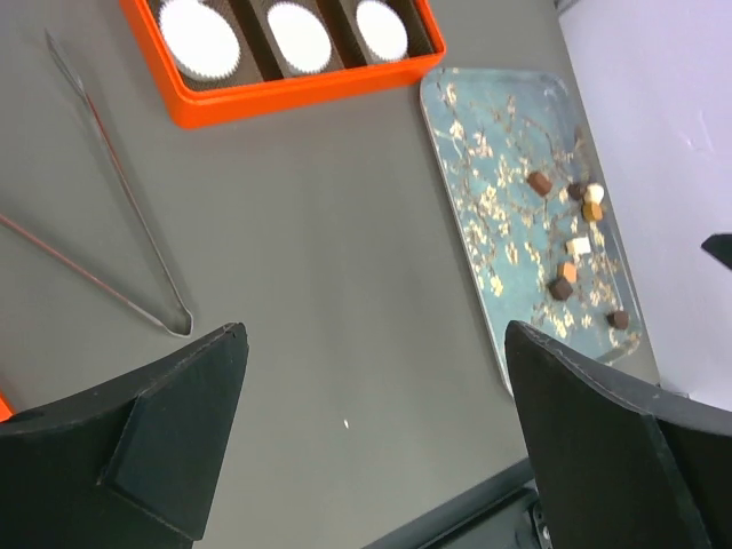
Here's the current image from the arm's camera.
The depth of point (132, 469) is 80 mm.
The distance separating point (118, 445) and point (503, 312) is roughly 537 mm.
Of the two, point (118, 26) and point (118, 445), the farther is point (118, 26).
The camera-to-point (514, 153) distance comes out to 634 mm.
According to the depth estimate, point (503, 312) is 570 mm from the camera.
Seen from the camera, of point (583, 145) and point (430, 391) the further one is point (583, 145).
